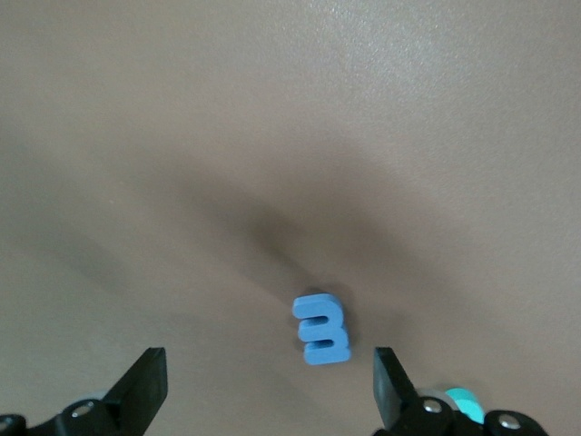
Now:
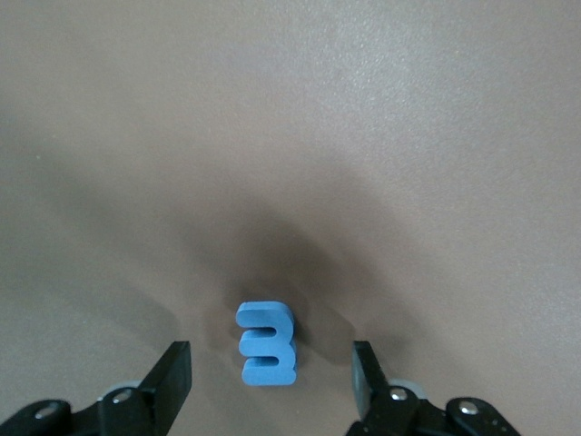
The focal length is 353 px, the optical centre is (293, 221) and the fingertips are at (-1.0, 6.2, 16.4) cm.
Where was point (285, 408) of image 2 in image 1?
[344, 380]
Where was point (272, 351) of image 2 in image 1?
[327, 335]
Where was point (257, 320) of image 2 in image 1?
[311, 311]
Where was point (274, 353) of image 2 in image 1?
[329, 336]
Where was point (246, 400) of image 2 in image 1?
[310, 376]
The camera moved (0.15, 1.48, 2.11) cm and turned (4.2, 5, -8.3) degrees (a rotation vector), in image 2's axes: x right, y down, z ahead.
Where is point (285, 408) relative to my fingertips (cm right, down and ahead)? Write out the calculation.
In image 1: (344, 380)
Lens distortion: small
Corrected for the turn = (344, 380) rotated by (-4.2, -5, 8.3) degrees = (288, 415)
Disparity in y = 415 - 408 = 7 px, too small to triangulate
Depth: about 16.1 cm
Right of the camera = (x - centre x) * depth / focal length = (285 - 293) * 16.1 / 353 = -0.4 cm
Down from the camera = (y - centre y) * depth / focal length = (408 - 221) * 16.1 / 353 = 8.5 cm
Offset = (right, down, depth) - fingertips = (-0.4, 8.5, 16.1) - (-1.0, 6.2, 16.4) = (0.6, 2.3, -0.3) cm
Between the fingers? no
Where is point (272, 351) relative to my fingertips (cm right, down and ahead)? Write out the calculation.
In image 1: (327, 335)
Lens distortion: small
Corrected for the turn = (327, 335) rotated by (-4.2, -5, 8.3) degrees = (278, 366)
Disparity in y = 366 - 351 = 15 px
Pixels from centre = 366 - 221 = 145 px
Depth = (focal length * move down - pixels from centre * move ahead) / disparity = (353 * 1.48 - 145 * 2.11) / 15 = (522.44 - 305.95) / 15 = 216.49 / 15 = 14.4 cm
Right of the camera = (x - centre x) * depth / focal length = (272 - 293) * 14.4 / 353 = -0.9 cm
Down from the camera = (y - centre y) * depth / focal length = (351 - 221) * 14.4 / 353 = 5.3 cm
Offset = (right, down, depth) - fingertips = (-0.9, 5.3, 14.4) - (-1.0, 6.2, 16.4) = (0.1, -0.9, -2.0) cm
Between the fingers? maybe
